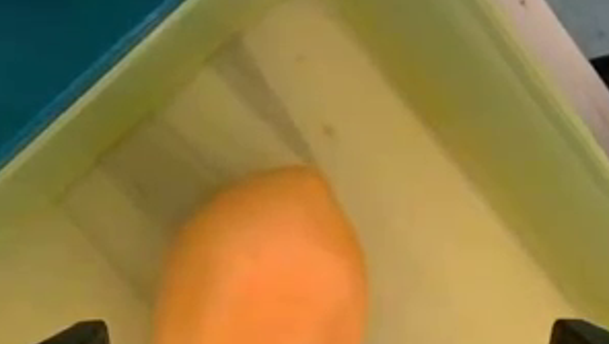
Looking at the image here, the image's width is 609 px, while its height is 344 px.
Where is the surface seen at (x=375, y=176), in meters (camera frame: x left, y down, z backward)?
(-0.023, 0.002, -0.218)

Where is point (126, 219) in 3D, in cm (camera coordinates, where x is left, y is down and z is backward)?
(5.5, 1.5, -20.3)

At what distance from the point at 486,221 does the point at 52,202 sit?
140 mm

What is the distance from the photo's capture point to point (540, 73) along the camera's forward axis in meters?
0.15

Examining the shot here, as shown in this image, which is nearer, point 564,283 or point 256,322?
point 256,322

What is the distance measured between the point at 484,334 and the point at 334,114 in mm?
91

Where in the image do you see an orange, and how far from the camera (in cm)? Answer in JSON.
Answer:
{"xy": [258, 312], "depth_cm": 14.9}

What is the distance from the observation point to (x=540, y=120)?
0.17 meters

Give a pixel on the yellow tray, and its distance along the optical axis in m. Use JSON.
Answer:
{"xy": [519, 174], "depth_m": 0.201}

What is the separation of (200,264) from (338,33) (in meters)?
0.09

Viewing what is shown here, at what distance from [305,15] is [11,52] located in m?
0.09

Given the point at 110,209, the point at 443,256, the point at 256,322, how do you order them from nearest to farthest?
the point at 256,322 < the point at 110,209 < the point at 443,256

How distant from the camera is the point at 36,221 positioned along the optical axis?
0.20 m

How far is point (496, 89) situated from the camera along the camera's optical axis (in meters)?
0.17

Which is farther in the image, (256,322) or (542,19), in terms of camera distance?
(542,19)

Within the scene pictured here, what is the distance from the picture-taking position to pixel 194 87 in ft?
0.67

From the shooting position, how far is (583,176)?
16.9 cm

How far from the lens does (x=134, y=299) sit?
20.4 centimetres

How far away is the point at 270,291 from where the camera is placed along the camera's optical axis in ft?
0.50
